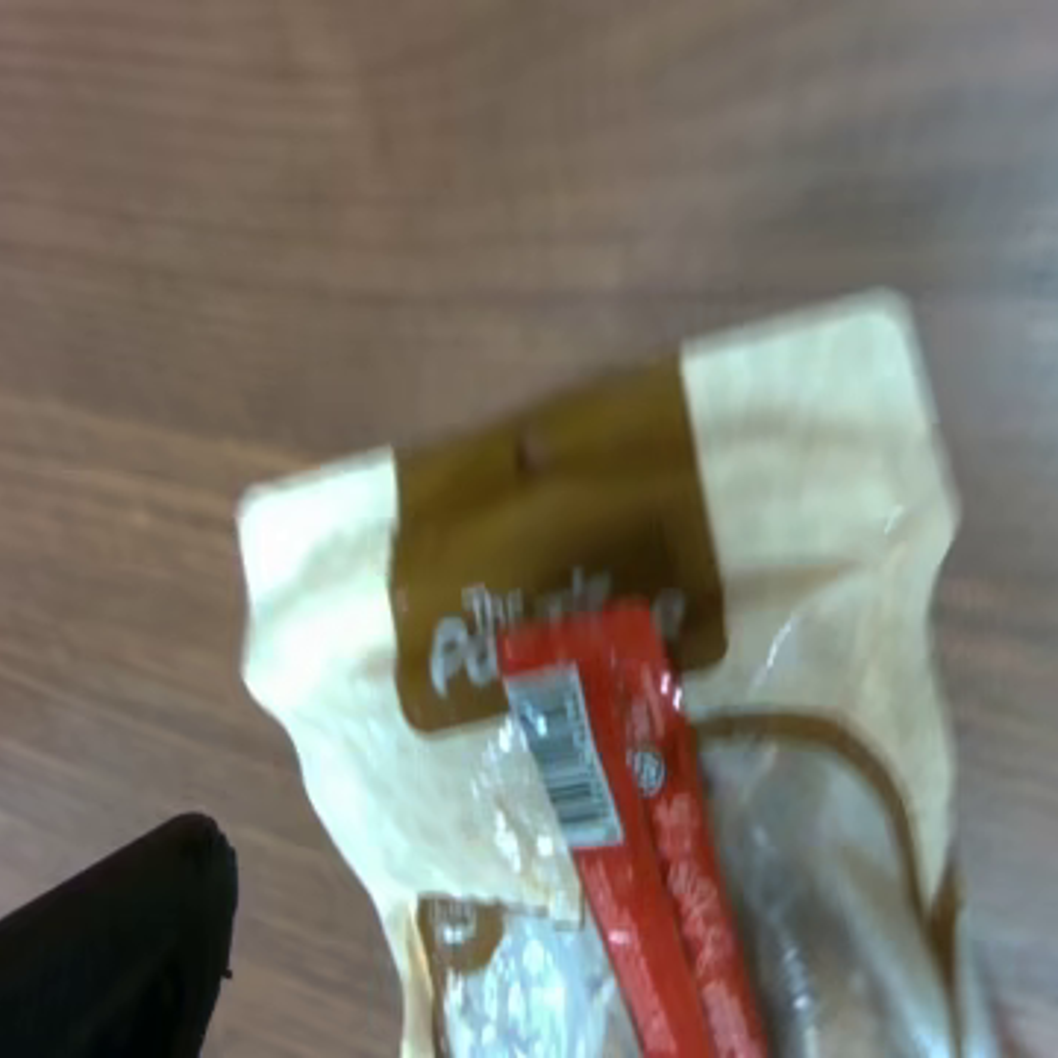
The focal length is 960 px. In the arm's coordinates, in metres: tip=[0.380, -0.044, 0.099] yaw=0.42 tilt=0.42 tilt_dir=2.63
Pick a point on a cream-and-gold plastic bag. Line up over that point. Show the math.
Cream-and-gold plastic bag: at (718, 486)
Where the gripper would land: (763, 671)
Offset right in the picture ≈ -0.011 m
Offset up in the picture ≈ 0.031 m
Picture right, in the arm's axes = (cos(yaw), sin(yaw)) = (cos(0.42), sin(0.42)) = (0.913, 0.408)
Picture up, in the arm's axes = (-sin(yaw), cos(yaw)) = (-0.408, 0.913)
Move = offset right · picture right + offset up · picture up = -0.011 · (0.913, 0.408) + 0.031 · (-0.408, 0.913) = (-0.023, 0.024) m
Target = tip + move = (0.380, -0.044) + (-0.023, 0.024) = (0.357, -0.020) m
Length of the move = √((-0.023)² + 0.024²) = 0.033 m
Lined up before moving (within 0.02 m)? 0.033 ≥ 0.02, so no
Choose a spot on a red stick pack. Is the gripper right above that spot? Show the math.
Red stick pack: at (595, 692)
Where the gripper would land: (763, 671)
Offset right in the picture ≈ -0.029 m
Offset up in the picture ≈ -0.004 m
Picture right, in the arm's axes = (cos(yaw), sin(yaw)) = (cos(0.42), sin(0.42)) = (0.913, 0.408)
Picture up, in the arm's axes = (-sin(yaw), cos(yaw)) = (-0.408, 0.913)
Move = offset right · picture right + offset up · picture up = -0.029 · (0.913, 0.408) + (-0.004) · (-0.408, 0.913) = (-0.025, -0.015) m
Target = tip + move = (0.380, -0.044) + (-0.025, -0.015) = (0.355, -0.059) m
Length of the move = √((-0.025)² + (-0.015)²) = 0.029 m
Lined up (within 0.02 m)? 0.029 ≥ 0.02, so no
